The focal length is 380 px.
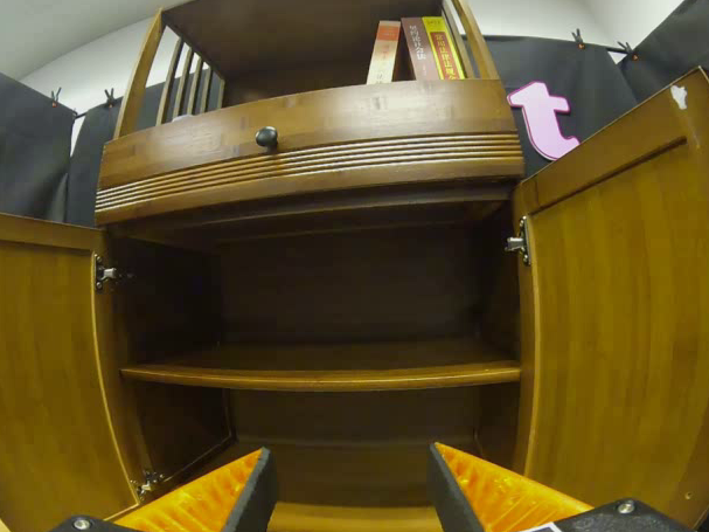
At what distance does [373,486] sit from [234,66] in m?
1.214

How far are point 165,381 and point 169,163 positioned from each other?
0.354 metres

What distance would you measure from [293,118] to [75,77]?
1686 millimetres

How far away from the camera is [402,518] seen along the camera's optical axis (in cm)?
49.9

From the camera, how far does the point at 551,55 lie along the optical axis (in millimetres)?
939

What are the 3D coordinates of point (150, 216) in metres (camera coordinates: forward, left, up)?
(0.450, 0.276, 0.078)

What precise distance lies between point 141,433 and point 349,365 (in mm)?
384

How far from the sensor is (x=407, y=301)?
79.5cm

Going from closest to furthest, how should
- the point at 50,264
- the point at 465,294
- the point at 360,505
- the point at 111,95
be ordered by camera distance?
the point at 50,264
the point at 360,505
the point at 465,294
the point at 111,95

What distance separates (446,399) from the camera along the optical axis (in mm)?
786

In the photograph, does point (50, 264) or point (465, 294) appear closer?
point (50, 264)

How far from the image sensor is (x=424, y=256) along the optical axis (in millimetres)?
798

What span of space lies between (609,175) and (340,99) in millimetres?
337

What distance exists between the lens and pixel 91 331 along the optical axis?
43.5 cm

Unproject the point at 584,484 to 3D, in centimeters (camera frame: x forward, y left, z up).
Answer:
(23.0, -20.8, -21.6)

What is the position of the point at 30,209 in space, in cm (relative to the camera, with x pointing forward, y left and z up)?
(87.3, 105.4, 22.1)

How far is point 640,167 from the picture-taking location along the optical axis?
0.183 meters

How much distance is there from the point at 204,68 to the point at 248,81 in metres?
0.136

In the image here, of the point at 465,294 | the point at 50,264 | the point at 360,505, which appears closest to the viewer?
the point at 50,264

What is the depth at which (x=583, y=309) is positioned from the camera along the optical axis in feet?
0.914

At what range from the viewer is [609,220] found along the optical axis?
0.232m

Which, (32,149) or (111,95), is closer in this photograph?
(32,149)

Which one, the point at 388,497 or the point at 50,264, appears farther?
the point at 388,497
